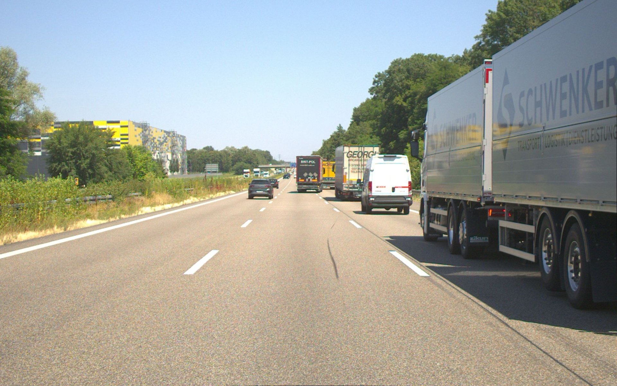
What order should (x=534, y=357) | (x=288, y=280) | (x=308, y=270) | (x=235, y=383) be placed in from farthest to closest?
(x=308, y=270), (x=288, y=280), (x=534, y=357), (x=235, y=383)

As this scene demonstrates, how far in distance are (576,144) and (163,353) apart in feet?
20.0

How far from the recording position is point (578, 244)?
13436 mm

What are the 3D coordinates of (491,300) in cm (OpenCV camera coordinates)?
(236, 141, 1406)

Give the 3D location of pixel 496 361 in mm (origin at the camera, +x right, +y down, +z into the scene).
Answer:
(1618, 1450, 9351)

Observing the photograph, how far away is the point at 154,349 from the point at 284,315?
2.72 m

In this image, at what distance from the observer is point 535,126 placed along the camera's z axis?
1542 cm

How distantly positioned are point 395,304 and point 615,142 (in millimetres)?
3479

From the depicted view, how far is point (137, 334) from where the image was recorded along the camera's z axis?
10737mm

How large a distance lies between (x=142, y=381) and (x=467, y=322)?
15.1ft

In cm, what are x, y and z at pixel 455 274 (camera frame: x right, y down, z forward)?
(244, 138, 1797)

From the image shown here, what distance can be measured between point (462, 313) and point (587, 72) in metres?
3.12

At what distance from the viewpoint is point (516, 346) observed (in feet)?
33.5

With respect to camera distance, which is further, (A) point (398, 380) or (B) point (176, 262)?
(B) point (176, 262)

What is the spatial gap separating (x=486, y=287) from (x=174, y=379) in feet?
27.0

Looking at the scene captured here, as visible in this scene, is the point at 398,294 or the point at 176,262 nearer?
the point at 398,294

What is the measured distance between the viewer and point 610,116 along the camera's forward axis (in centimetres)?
1172

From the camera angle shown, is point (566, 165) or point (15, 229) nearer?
point (566, 165)

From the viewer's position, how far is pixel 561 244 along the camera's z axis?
14.2 metres

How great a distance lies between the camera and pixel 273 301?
13.8 meters

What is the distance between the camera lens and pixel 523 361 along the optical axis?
9341 mm

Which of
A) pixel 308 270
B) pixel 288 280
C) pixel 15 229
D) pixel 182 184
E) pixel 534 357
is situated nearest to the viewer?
pixel 534 357

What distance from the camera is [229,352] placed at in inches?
385
